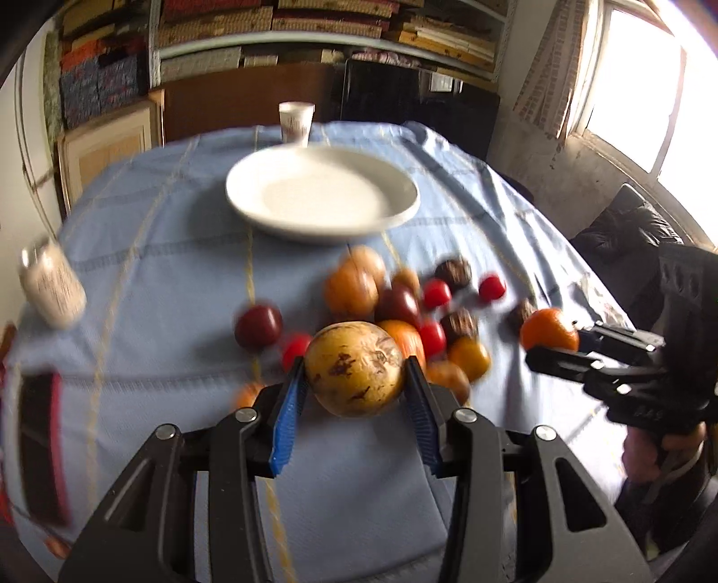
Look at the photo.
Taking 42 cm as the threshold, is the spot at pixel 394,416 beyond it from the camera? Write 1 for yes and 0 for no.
0
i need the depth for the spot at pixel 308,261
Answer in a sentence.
The spot at pixel 308,261 appears at a camera distance of 28.1 cm.
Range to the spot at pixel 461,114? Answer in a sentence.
The spot at pixel 461,114 has a depth from the camera of 124.3 cm.
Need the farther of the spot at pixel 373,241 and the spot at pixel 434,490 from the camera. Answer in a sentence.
Seen from the camera, of the spot at pixel 373,241 and the spot at pixel 434,490 the further one is the spot at pixel 373,241.
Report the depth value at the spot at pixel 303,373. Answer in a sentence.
The distance from the camera to the spot at pixel 303,373 is 11.0 cm.
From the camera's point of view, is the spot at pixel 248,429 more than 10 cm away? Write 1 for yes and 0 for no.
0
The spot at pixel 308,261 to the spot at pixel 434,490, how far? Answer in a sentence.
The distance from the spot at pixel 308,261 to the spot at pixel 434,490 is 23.6 cm.
